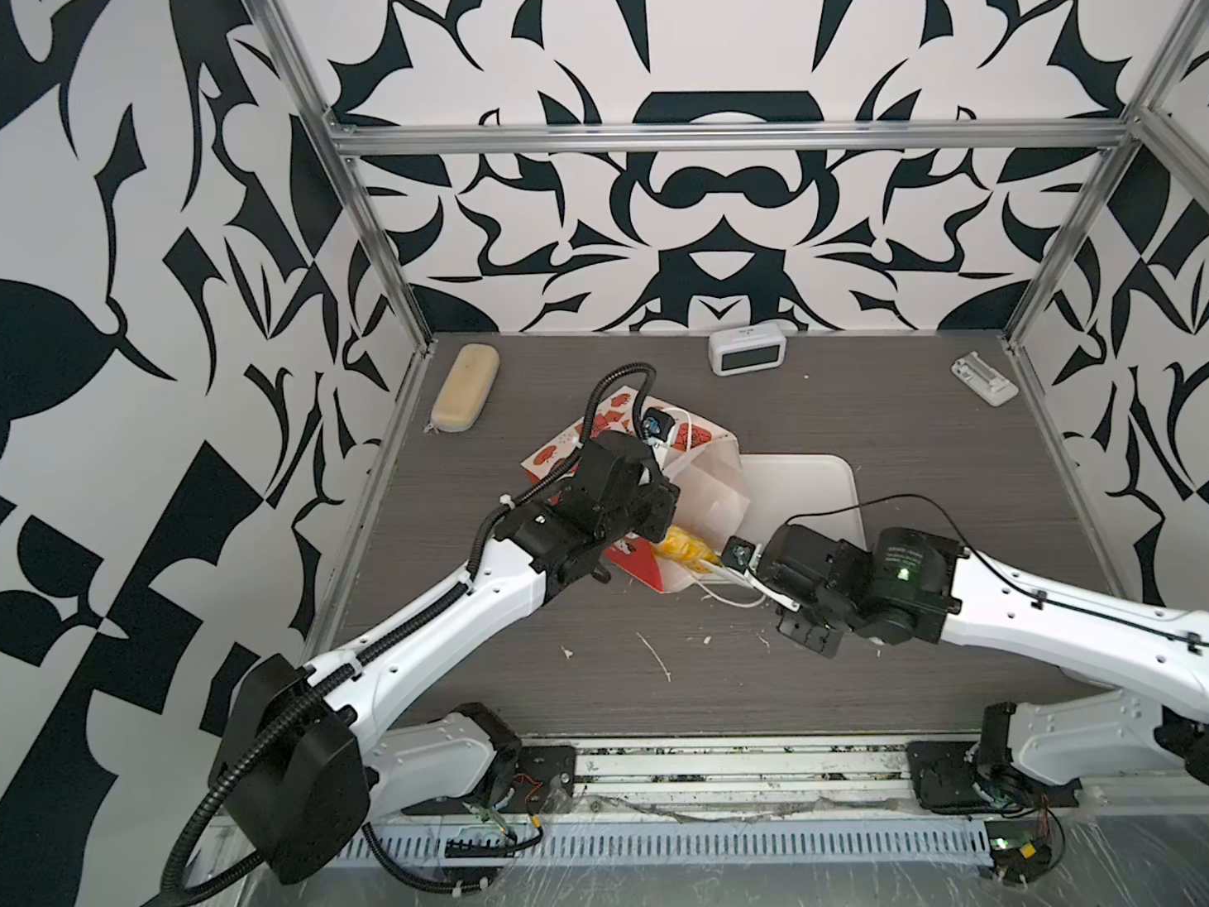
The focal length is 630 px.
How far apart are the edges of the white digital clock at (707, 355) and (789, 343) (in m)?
0.15
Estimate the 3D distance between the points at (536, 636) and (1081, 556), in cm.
82.2
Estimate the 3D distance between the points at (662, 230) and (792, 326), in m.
0.34
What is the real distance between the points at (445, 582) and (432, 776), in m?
0.21
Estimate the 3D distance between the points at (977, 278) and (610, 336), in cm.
71.0
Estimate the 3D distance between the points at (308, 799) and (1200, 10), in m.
1.24
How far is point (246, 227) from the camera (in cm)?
79.8
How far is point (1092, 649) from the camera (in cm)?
44.1
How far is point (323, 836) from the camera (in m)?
0.42
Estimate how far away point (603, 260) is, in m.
1.14
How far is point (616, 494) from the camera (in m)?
0.62
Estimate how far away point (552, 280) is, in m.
1.18
